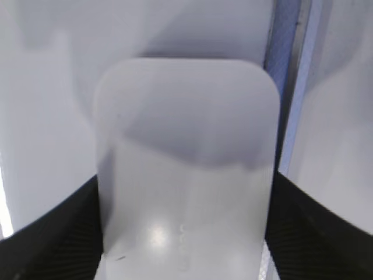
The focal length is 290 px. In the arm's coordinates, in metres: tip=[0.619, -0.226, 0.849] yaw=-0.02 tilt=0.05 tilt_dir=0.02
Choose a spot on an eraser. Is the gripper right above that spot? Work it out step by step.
Eraser: at (186, 164)
Where the gripper would land: (184, 189)
Gap right in the picture ≈ -0.001 m
Gap up in the picture ≈ 0.023 m
Picture right, in the arm's axes = (cos(yaw), sin(yaw)) = (cos(-0.02), sin(-0.02)) = (1.000, -0.020)
Picture up, in the arm's axes = (-sin(yaw), cos(yaw)) = (0.020, 1.000)
Move = gap right × picture right + gap up × picture up = -0.001 × (1.000, -0.020) + 0.023 × (0.020, 1.000) = (-0.001, 0.023) m
Goal = tip + move = (0.619, -0.226) + (-0.001, 0.023) = (0.618, -0.203) m
Length of the move = √((-0.001)² + 0.023²) = 0.023 m
Lined up (within 0.02 m)? 0.023 ≥ 0.02, so no
